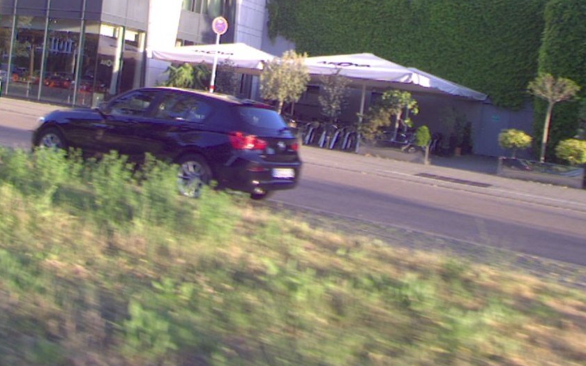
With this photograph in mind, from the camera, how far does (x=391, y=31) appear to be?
3137 cm

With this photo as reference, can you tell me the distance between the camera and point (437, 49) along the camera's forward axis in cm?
3045

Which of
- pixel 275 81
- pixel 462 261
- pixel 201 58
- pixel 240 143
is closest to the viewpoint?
pixel 462 261

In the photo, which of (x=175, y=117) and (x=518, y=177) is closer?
(x=175, y=117)

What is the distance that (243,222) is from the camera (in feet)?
24.3

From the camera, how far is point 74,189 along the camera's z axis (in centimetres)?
771

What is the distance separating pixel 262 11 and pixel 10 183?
28050mm

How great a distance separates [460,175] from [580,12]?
1165cm

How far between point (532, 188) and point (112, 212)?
41.1 feet

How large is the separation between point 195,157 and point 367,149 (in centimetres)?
1205

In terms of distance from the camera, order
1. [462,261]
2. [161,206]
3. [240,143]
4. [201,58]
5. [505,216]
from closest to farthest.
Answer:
[161,206]
[462,261]
[240,143]
[505,216]
[201,58]

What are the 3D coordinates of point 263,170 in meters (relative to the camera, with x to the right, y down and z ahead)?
(-0.39, -0.16, 8.65)

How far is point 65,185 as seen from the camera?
8.04 meters

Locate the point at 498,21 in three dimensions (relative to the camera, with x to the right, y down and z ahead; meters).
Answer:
(8.57, -6.55, 29.28)

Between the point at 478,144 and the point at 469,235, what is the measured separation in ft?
69.7

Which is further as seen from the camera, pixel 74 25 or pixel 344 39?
pixel 344 39

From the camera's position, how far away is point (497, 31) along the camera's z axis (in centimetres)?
2935

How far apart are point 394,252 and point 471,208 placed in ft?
19.5

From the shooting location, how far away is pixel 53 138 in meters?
10.0

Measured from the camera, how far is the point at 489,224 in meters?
11.1

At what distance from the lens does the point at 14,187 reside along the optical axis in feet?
23.8

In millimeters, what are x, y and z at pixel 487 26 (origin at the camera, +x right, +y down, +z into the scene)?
(8190, -6443, 29508)

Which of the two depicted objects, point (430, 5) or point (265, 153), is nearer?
point (265, 153)
